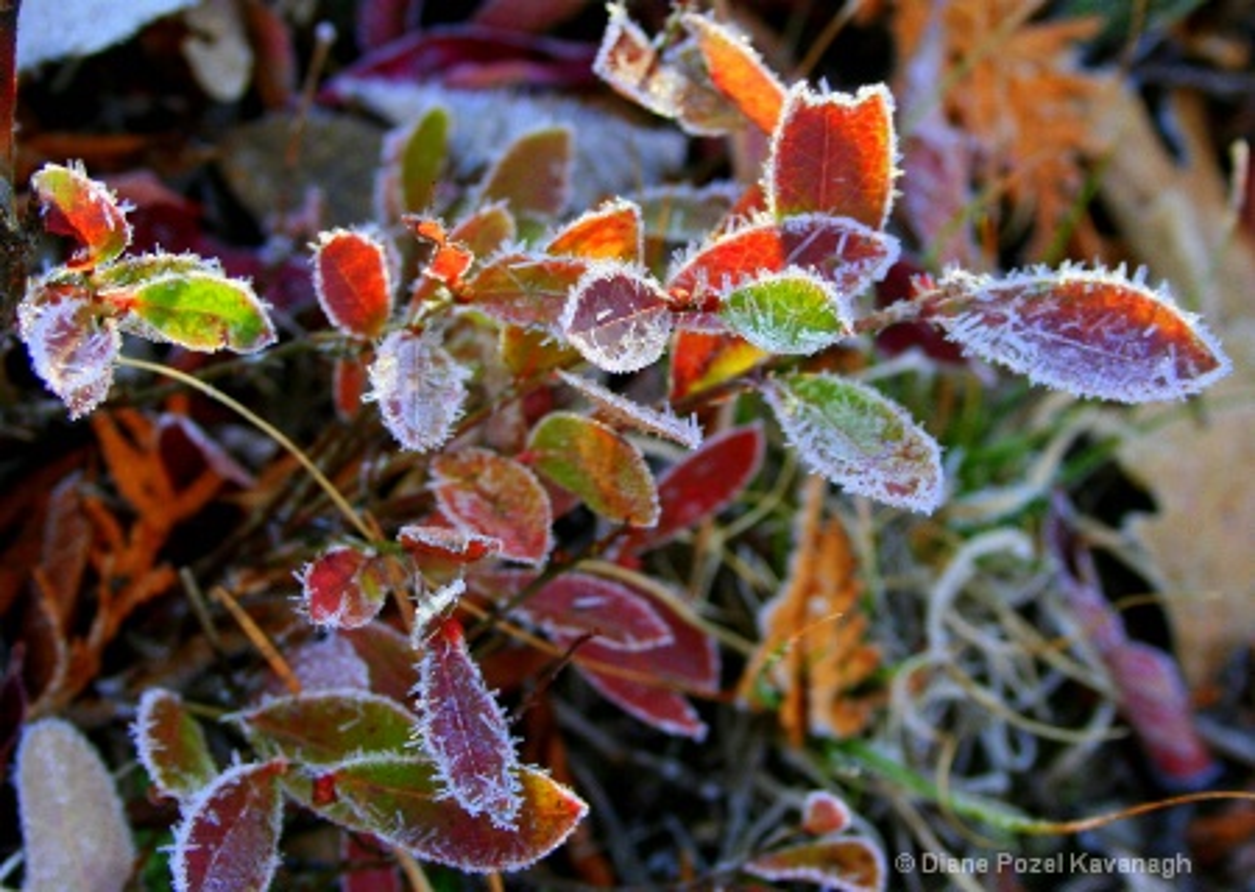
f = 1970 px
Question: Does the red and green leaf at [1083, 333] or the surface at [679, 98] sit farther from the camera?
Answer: The surface at [679, 98].

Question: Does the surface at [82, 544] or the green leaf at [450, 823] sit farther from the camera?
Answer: The surface at [82, 544].

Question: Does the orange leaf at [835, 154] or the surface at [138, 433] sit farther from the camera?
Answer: The surface at [138, 433].

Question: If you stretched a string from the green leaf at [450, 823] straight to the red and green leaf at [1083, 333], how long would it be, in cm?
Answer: 7.5 centimeters.

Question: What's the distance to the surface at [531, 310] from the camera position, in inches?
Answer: 7.4 inches.

